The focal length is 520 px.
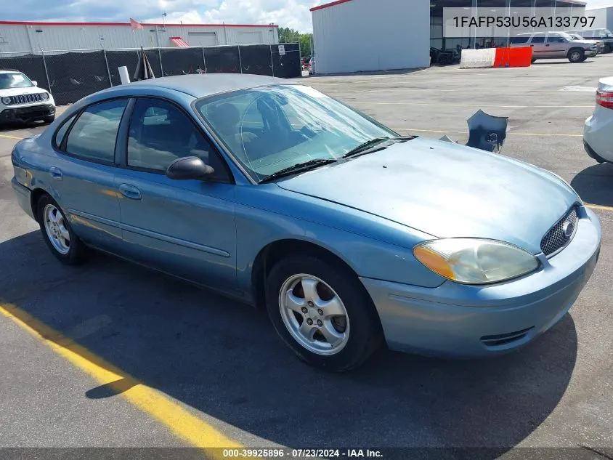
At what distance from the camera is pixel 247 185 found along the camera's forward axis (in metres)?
3.03

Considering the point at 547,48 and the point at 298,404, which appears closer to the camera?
the point at 298,404

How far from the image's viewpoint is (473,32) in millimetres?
44916

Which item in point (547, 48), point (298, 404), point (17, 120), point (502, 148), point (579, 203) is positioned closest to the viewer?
point (298, 404)

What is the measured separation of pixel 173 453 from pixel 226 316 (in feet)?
4.41

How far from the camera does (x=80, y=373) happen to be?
3.14 metres

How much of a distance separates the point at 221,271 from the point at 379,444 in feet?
4.62

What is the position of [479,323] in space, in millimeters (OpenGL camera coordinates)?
(789, -427, -2372)

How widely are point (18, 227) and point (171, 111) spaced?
3765mm

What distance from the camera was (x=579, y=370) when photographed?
9.13 ft

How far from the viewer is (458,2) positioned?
141 feet

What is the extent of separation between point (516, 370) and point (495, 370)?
11cm

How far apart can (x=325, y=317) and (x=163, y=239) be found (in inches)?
52.0

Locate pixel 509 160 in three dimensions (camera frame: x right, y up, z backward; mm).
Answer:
(1406, 483, -3608)

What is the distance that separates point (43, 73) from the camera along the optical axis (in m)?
22.2

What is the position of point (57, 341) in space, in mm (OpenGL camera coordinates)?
(-1692, -754, -3532)

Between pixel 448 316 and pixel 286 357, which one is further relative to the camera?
pixel 286 357

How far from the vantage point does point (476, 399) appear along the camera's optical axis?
8.64 ft

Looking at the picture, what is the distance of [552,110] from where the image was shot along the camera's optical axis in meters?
11.8

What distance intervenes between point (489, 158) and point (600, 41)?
38745 mm

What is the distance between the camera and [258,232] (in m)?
2.94

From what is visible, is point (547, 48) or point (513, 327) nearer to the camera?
point (513, 327)

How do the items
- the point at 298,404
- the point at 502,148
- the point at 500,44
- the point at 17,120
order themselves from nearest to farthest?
the point at 298,404
the point at 502,148
the point at 17,120
the point at 500,44
